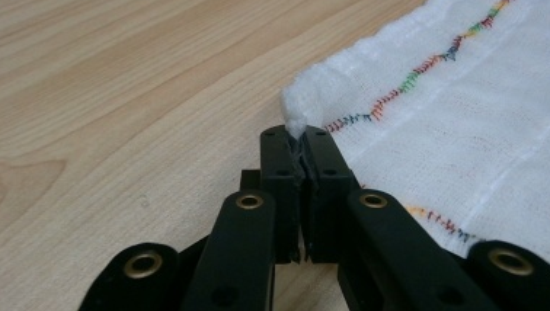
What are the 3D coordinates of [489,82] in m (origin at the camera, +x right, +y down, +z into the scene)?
(0.102, -0.035, 0.151)

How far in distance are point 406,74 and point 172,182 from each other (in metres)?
0.113

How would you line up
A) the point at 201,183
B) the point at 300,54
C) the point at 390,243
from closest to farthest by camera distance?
the point at 390,243, the point at 201,183, the point at 300,54

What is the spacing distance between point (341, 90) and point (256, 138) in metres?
0.038

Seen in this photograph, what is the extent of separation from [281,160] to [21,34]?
0.463 feet

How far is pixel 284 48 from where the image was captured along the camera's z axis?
15.1 cm

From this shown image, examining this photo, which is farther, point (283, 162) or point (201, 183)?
point (201, 183)

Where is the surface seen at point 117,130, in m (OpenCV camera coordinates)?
(-0.062, -0.010, 0.123)

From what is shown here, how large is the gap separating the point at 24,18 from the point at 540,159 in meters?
0.239

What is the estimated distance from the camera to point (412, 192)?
0.344 feet

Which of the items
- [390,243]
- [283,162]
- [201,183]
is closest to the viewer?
[390,243]

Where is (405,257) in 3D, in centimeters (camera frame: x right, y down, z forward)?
(2.4, 1.9, 5.8)

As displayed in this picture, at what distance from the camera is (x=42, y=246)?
10.0 cm

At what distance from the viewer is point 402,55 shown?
15.3 cm

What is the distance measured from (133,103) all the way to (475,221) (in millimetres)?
140

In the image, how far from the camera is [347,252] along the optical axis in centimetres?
7.9

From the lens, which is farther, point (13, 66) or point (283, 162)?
point (13, 66)

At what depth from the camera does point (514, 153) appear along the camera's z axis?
13.2cm

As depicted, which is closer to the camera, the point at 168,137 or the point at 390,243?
the point at 390,243

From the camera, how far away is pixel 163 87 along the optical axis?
134 millimetres

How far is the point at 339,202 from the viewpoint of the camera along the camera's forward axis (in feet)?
0.266

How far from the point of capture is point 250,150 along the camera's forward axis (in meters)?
0.123
